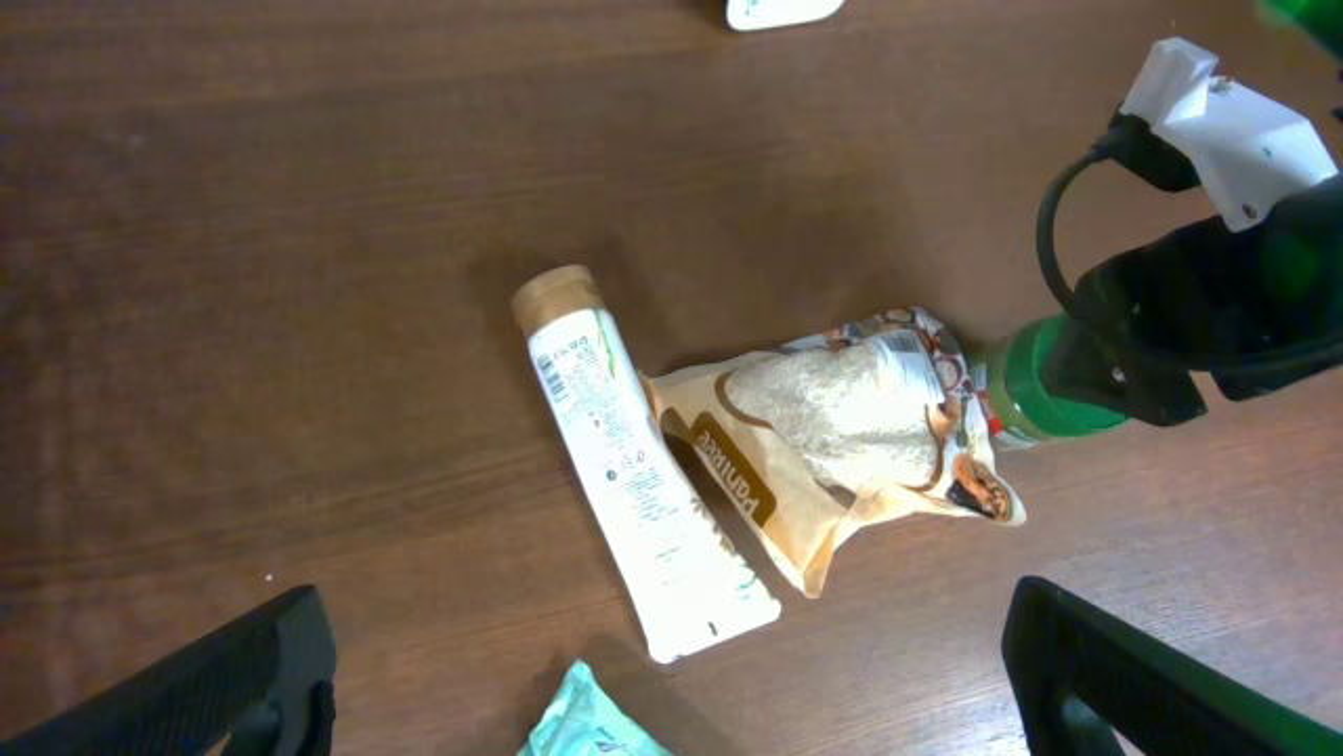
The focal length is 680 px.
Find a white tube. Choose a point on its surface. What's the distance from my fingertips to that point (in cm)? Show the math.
Where the fingertips would meet: at (666, 620), depth ≈ 9.5 cm
White tube: at (701, 597), depth ≈ 33.6 cm
Ahead = object depth - fingertip depth = 33.6 - 9.5 = 24.1 cm
Right of the fingertips ≈ 1.5 cm
Down from the fingertips ≈ 7.4 cm
Distance = √(ahead² + right² + down²) = √(24.1² + 1.5² + 7.4²) = 25.3 cm
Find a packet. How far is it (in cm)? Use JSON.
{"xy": [832, 423], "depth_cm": 38.6}
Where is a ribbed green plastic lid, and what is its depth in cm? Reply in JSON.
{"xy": [1060, 416], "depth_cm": 34.9}
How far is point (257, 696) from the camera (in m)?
0.078
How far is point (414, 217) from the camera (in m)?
0.409
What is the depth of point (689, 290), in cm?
42.3
